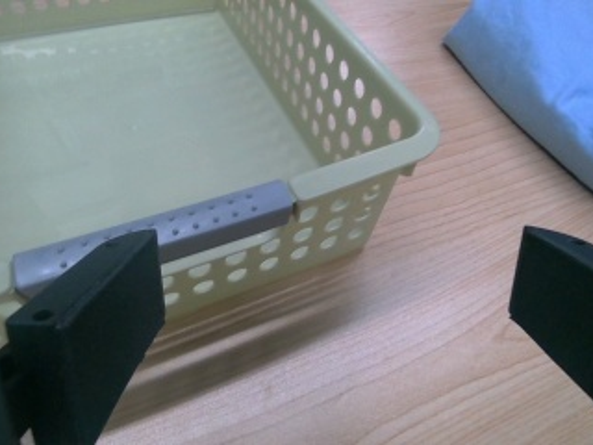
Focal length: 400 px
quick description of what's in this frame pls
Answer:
A pale green perforated basket with a grey handle sits on a wood-grain surface, with something blue at the upper right and two dark gripper fingers at the edges.
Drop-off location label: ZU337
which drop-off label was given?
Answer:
The drop-off label is ZU337.
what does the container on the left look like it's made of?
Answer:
It looks like molded plastic.
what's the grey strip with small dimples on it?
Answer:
It looks like the handle grip on the rim of a basket.
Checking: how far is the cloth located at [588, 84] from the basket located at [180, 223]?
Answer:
27.7 cm
